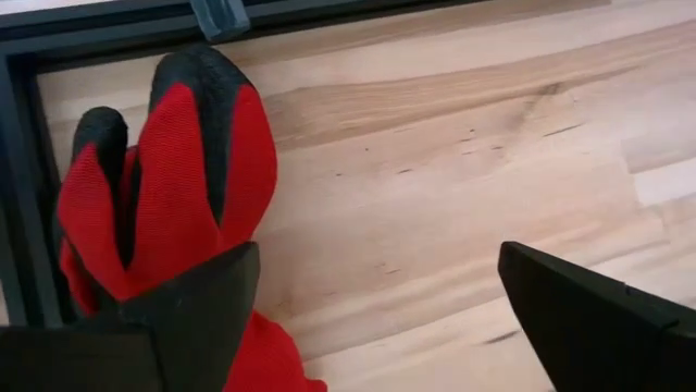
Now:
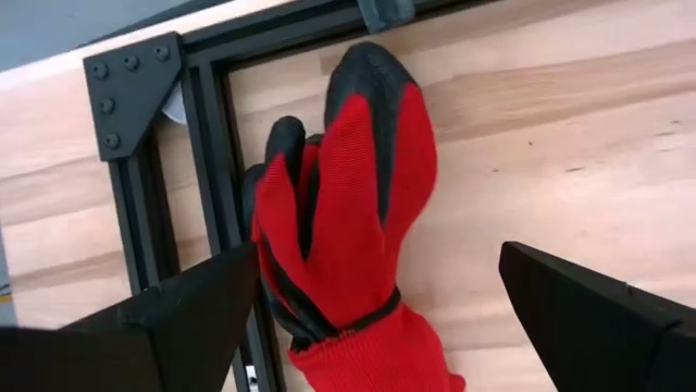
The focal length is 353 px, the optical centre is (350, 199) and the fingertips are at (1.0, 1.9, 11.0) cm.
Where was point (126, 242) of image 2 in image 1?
out of view
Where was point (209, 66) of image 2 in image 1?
[4, 61]
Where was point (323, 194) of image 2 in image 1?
[144, 187]
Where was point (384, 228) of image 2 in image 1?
[220, 227]
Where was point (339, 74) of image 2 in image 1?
[165, 65]
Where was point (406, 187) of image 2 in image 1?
[244, 186]
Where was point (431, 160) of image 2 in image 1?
[271, 159]
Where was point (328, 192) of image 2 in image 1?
[150, 183]
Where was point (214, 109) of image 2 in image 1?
[12, 111]
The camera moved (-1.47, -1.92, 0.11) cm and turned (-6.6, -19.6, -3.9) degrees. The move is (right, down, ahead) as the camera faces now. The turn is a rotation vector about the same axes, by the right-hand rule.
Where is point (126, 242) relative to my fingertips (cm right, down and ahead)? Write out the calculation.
In image 1: out of view, so can't triangulate
Estimated depth ~ 20.2 cm
Right of the camera ~ -13.0 cm
Down from the camera ~ 2.5 cm
Offset = (right, down, depth) - fingertips = (-13.0, 2.5, 20.2) - (1.0, 1.9, 11.0) = (-14.0, 0.6, 9.2) cm
Is that point where the fingertips would close? no
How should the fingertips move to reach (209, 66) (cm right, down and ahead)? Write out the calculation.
In image 1: (4, 61)
Lens distortion: small
Without the rotation = (4, 61) rotated by (6.6, 19.6, 3.9) degrees = (185, 32)
Shift in y = 32 - 66 = -34 px
Pixels from centre = 32 - 199 = -167 px
Depth = (focal length * move down - pixels from centre * move ahead) / shift = (353 * (-1.92) - (-167) * 0.11) / (-34) = (-677.76 - (-18.37)) / (-34) = -659.39 / (-34) = 19.4 cm
Right of the camera = (x - centre x) * depth / focal length = (209 - 350) * 19.4 / 353 = -7.7 cm
Down from the camera = (y - centre y) * depth / focal length = (66 - 199) * 19.4 / 353 = -7.3 cm
Offset = (right, down, depth) - fingertips = (-7.7, -7.3, 19.4) - (1.0, 1.9, 11.0) = (-8.7, -9.2, 8.4) cm
Is that point where the fingertips would close? no
